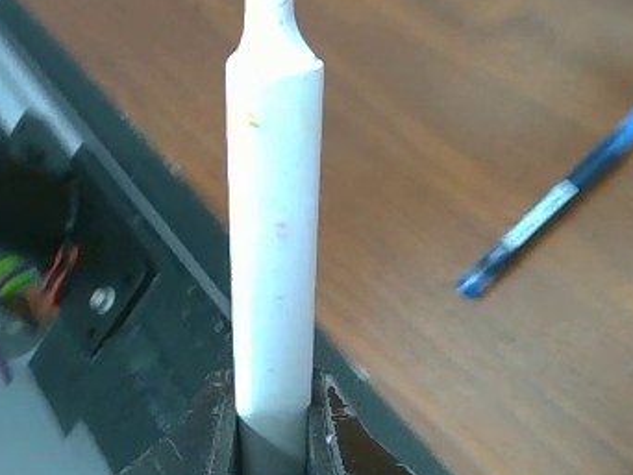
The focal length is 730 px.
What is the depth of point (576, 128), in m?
0.287
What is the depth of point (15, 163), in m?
0.430
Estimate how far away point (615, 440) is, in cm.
25.8
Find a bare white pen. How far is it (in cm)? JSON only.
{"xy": [273, 69], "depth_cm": 9.1}
